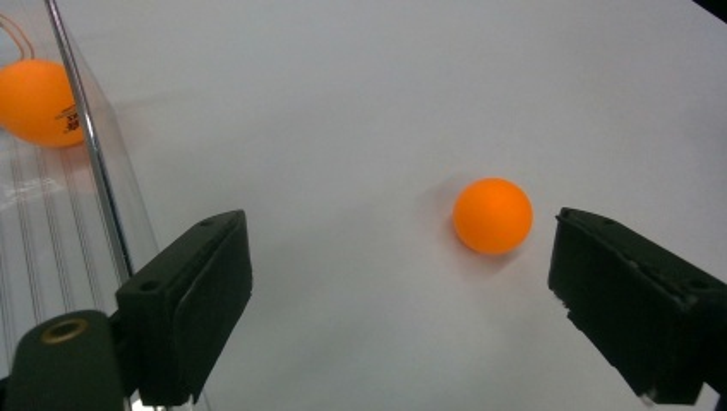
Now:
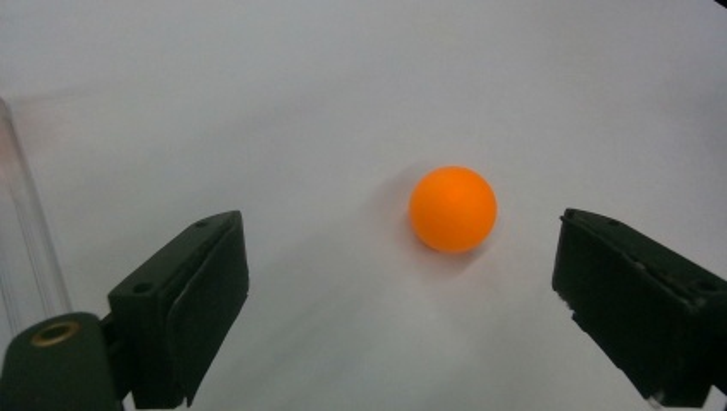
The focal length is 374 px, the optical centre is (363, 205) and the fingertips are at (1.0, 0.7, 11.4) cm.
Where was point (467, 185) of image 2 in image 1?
[506, 195]
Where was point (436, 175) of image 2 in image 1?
[478, 185]
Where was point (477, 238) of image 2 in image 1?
[514, 242]
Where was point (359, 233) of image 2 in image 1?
[406, 234]
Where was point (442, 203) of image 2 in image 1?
[485, 209]
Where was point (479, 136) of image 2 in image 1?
[514, 152]
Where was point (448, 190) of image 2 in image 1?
[489, 199]
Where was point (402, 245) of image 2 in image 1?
[443, 246]
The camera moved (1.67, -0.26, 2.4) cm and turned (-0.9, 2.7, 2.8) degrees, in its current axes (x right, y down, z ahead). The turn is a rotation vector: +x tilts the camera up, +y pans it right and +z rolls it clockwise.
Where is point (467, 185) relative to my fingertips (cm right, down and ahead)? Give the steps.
Match in image 1: (506, 195)
Lens distortion: small, but the point shifts too little to triangulate reliably
Depth by eye ≈ 16.0 cm
Right of the camera = (x − centre x) × depth ÷ focal length = (467 − 363) × 16.0 ÷ 374 = 4.4 cm
Down from the camera = (y − centre y) × depth ÷ focal length = (185 − 205) × 16.0 ÷ 374 = -0.9 cm
From the fingertips = (right, down, depth) − fingertips = (4.4, -0.9, 16.0) − (1.0, 0.7, 11.4) = (3.4, -1.6, 4.6) cm
Would closing now pinch that exact spot? no
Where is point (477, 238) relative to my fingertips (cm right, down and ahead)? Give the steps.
Match in image 1: (514, 242)
Lens distortion: small
Corrected for the turn = (514, 242) rotated by (0.9, -2.7, -2.8) degrees = (495, 229)
Parallax in x = 495 − 477 = 18 px
Pixels from centre = 495 − 363 = 132 px
Depth = (focal length × move right − pixels from centre × move ahead) ÷ parallax = (374 × 1.67 − 132 × 2.4) ÷ 18 = (624.58 − 316.8) ÷ 18 = 307.78 ÷ 18 = 17.1 cm
Right of the camera = (x − centre x) × depth ÷ focal length = (477 − 363) × 17.1 ÷ 374 = 5.2 cm
Down from the camera = (y − centre y) × depth ÷ focal length = (238 − 205) × 17.1 ÷ 374 = 1.5 cm
From the fingertips = (right, down, depth) − fingertips = (5.2, 1.5, 17.1) − (1.0, 0.7, 11.4) = (4.2, 0.8, 5.7) cm
Would closing now pinch that exact spot? no
